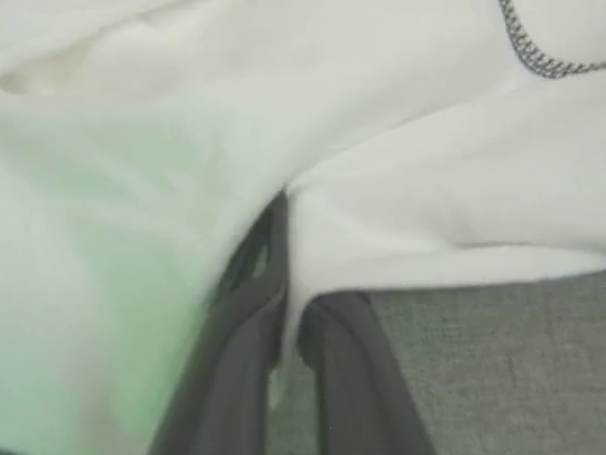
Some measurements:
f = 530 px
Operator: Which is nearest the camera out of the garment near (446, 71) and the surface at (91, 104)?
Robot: The surface at (91, 104) is in front.
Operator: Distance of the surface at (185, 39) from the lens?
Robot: About 120 mm from the camera.
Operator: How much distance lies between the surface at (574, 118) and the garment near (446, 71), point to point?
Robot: ~33 mm
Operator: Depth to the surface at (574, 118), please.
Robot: Estimated at 129 mm.
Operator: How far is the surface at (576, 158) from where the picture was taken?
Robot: Depth: 121 mm.
